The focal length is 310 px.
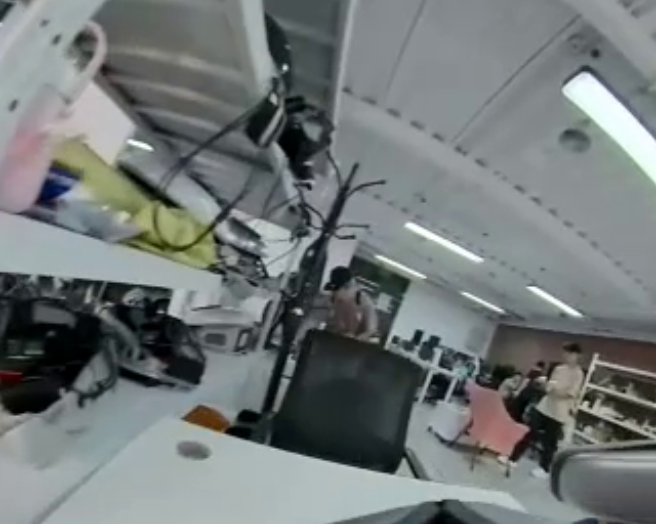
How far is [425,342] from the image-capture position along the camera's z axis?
15.019 ft

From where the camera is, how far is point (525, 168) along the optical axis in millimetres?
2556

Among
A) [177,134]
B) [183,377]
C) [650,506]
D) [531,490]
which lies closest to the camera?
[650,506]

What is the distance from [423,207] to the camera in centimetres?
438.3

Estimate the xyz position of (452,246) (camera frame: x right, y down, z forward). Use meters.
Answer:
(1.701, -0.273, 4.193)

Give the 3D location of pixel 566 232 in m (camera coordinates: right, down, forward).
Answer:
(2.541, -0.485, 2.818)

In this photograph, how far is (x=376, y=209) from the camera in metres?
5.065

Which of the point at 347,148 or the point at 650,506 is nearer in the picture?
the point at 650,506

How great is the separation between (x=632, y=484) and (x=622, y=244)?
12.575 ft

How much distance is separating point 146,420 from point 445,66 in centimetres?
260.0

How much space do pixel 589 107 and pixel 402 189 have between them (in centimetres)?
296.9

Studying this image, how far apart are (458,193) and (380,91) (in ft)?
5.000

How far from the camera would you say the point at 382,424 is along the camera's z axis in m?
1.026

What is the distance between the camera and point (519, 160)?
2510mm

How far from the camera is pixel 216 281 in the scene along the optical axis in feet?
2.914

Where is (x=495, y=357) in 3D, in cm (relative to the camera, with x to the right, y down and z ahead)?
(276.7, 153.0, 450.2)

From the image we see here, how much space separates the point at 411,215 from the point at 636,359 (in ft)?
13.681

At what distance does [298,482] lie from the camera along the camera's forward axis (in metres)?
0.454

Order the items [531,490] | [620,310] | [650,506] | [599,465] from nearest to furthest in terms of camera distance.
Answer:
[650,506] → [599,465] → [531,490] → [620,310]

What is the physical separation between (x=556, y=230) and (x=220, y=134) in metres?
3.422

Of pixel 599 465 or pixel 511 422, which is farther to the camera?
pixel 511 422

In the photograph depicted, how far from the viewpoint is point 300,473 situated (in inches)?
18.92

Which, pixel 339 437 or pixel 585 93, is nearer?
pixel 339 437
